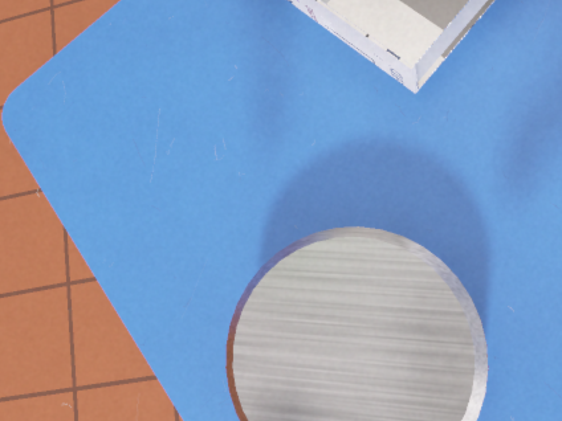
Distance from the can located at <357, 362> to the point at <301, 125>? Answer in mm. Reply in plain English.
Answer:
My estimate is 102mm.
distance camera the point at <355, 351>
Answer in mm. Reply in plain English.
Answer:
I'd say 193mm.
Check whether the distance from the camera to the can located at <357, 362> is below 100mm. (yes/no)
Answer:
no
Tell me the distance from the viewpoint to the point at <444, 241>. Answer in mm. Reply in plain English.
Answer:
That's 227mm.
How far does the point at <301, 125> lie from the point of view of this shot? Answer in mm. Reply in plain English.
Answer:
Approximately 251mm.
